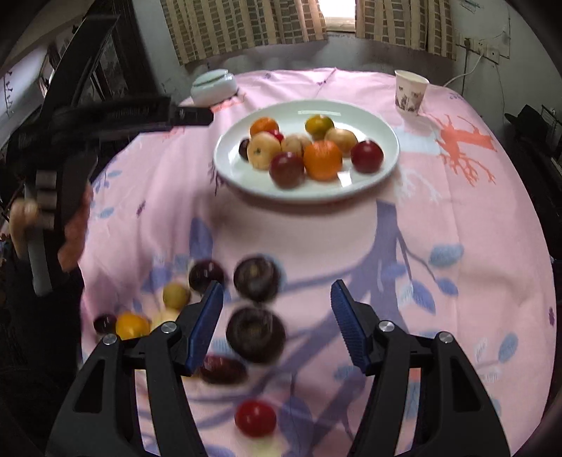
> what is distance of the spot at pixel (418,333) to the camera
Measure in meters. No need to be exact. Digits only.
0.14
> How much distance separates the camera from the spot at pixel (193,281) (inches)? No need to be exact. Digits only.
7
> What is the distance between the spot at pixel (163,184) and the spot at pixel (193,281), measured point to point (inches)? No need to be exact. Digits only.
8
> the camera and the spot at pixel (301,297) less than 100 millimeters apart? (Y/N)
N.
